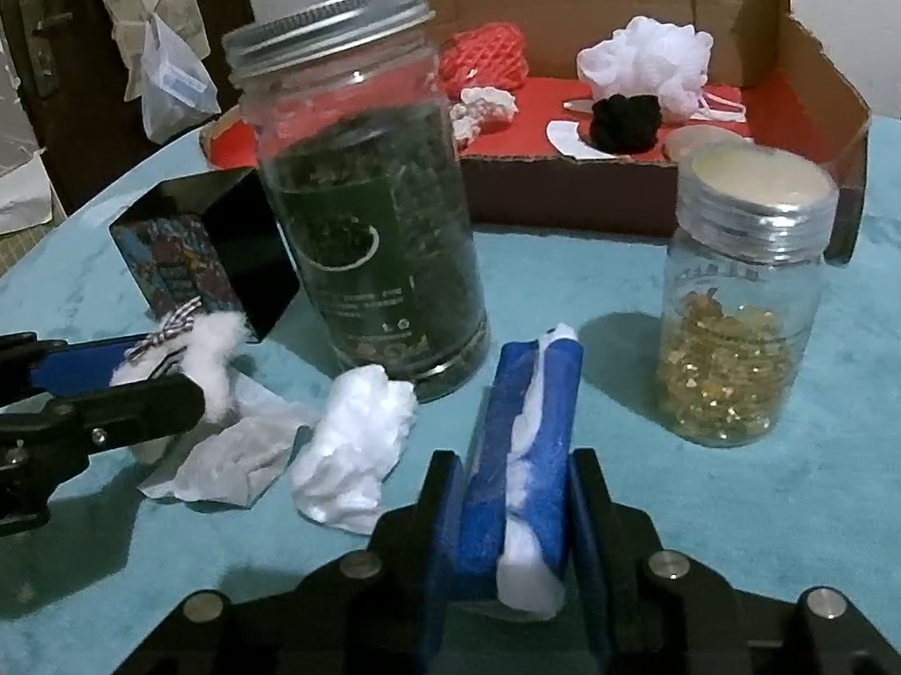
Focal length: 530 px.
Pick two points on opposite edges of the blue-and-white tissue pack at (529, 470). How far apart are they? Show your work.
Physical size ≈ 2.2 cm
Opposite edges: (472, 464), (565, 474)
Apparent size = √((565 - 472)² + (474 - 464)²) = 94 px
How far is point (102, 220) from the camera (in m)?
0.381
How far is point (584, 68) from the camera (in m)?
0.319
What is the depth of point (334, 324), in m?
0.155
